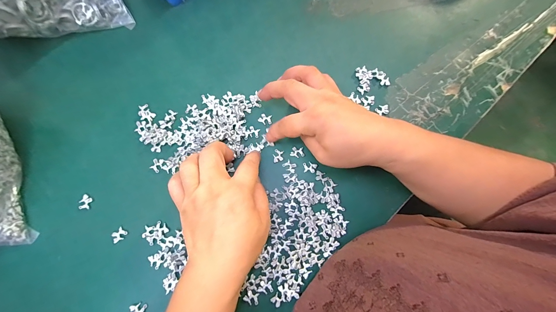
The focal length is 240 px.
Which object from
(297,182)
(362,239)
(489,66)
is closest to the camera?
(362,239)

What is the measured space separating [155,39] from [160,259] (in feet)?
0.892

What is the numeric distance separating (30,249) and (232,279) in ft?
0.796

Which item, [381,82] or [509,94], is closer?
[381,82]

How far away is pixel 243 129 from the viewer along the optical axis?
284mm

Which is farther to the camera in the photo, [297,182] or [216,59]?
[216,59]

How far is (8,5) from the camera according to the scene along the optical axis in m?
0.256

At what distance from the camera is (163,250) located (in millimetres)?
260

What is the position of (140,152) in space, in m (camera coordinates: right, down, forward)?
(-0.162, -0.004, 0.283)

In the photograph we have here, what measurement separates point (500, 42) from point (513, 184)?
0.201m

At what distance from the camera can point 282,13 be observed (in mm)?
319

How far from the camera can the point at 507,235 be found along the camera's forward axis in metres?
0.195

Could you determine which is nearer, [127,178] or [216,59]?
[127,178]

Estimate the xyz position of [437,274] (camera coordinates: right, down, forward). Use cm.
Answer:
(10.9, 8.1, 16.4)

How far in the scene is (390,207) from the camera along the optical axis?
273 millimetres

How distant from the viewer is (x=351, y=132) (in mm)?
214

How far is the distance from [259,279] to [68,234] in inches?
8.57

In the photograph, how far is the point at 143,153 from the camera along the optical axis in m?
0.282

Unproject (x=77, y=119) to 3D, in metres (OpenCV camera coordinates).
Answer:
(-0.246, -0.045, 0.294)

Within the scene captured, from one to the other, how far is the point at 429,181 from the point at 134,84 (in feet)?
1.161

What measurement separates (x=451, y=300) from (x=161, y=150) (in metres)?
0.295

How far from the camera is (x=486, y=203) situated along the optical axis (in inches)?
9.21

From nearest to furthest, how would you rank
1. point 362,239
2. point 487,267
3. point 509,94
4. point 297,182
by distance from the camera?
point 487,267 < point 362,239 < point 297,182 < point 509,94
